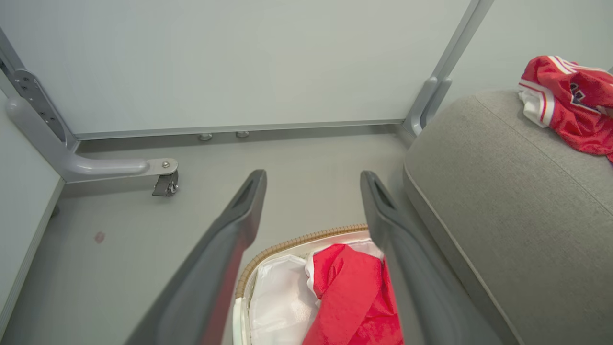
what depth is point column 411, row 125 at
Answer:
78.8 cm.
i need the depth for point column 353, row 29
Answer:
53.3 cm.
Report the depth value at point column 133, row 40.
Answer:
42.2 cm.
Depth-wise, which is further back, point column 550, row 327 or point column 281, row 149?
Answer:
Point column 281, row 149.
